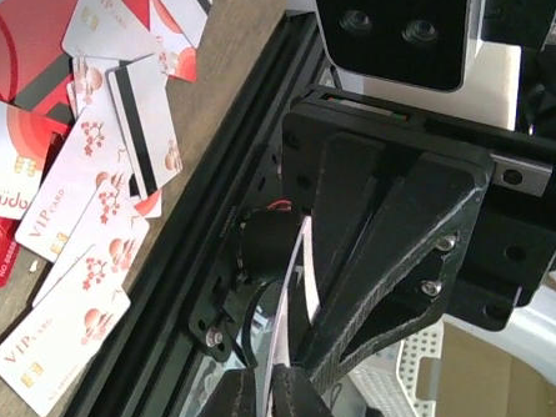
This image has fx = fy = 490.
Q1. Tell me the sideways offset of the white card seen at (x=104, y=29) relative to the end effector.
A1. Left: 0.095 meters.

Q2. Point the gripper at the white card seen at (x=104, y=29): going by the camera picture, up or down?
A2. Up.

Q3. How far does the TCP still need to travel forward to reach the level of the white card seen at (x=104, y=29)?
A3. About 0.240 meters.

